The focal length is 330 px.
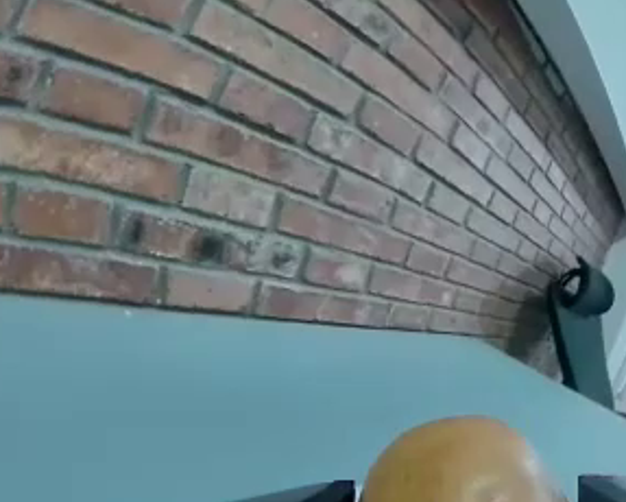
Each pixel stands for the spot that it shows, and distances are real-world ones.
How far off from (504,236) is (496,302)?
183 mm

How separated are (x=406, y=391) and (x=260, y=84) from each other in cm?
41.2

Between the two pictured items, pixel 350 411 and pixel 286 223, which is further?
pixel 286 223

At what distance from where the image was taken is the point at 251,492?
0.180 meters

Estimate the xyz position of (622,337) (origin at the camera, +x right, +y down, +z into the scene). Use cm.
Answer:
(133.9, 34.0, 98.4)

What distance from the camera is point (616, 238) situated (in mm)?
1074

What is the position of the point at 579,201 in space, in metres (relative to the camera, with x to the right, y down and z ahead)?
(0.819, -0.205, 0.838)

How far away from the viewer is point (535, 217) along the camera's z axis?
29.15 inches

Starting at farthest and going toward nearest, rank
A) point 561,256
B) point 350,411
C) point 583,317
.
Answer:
point 561,256 > point 583,317 > point 350,411

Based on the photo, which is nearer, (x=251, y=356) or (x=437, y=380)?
(x=251, y=356)

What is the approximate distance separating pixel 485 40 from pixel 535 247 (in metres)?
0.560

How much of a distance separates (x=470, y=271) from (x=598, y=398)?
2.092 feet

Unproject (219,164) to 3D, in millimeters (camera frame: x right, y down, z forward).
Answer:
(-114, -102, 428)

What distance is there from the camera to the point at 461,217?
2.037 ft

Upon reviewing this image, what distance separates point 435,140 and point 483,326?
0.492 metres

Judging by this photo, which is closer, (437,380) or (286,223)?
(437,380)

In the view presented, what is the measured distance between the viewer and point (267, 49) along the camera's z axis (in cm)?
41.3

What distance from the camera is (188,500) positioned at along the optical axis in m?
0.165

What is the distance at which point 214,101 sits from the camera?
407 mm

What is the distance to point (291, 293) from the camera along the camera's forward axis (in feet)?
1.663

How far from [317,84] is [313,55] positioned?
3.7 centimetres

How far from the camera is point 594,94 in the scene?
1.842 feet

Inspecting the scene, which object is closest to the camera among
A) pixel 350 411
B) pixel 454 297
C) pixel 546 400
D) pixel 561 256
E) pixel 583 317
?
pixel 350 411
